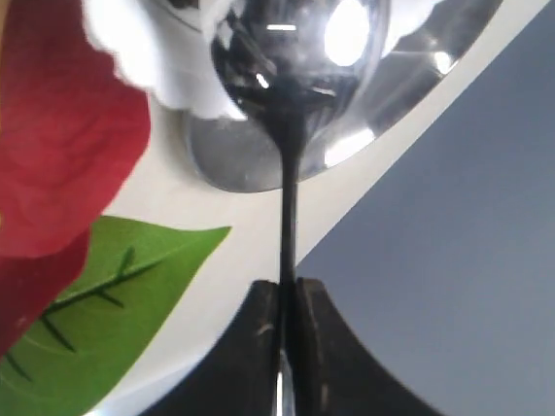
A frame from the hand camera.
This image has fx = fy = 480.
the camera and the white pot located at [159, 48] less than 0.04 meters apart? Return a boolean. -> False
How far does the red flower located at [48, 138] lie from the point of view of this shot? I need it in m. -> 0.137
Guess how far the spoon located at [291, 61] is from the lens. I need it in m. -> 0.104
